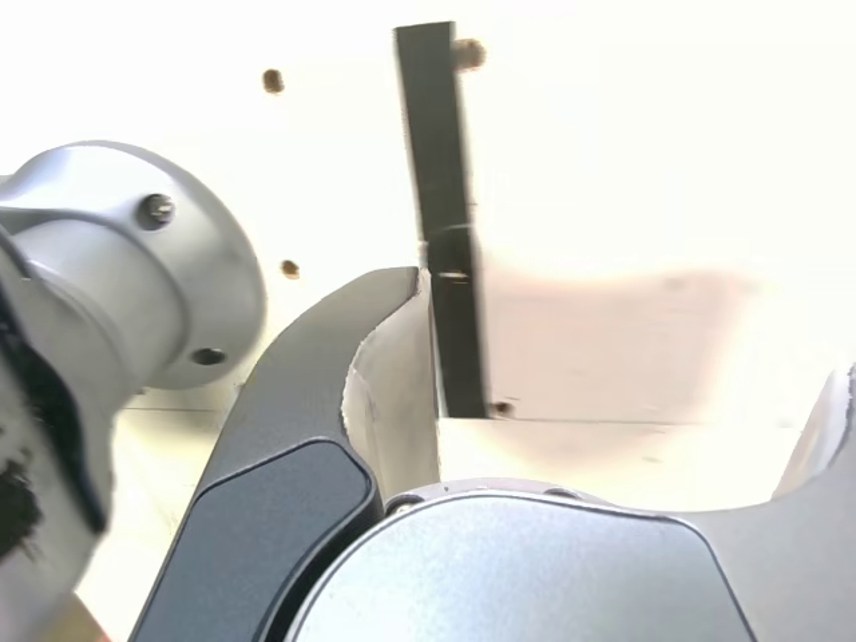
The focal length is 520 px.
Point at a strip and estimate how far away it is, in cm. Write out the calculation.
Location: (442, 202)
Edge pixels: (419, 223), (471, 219)
Size in pixels = √((471 - 419)² + (223 - 219)²) = 52 px
Physical size ≈ 1.8 cm
Depth = focal length · physical size / size in pixels = 520 · 1.8 / 52 = 18.0 cm
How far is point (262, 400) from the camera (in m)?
0.08
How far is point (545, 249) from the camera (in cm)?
18.2
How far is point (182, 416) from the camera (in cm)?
25.5
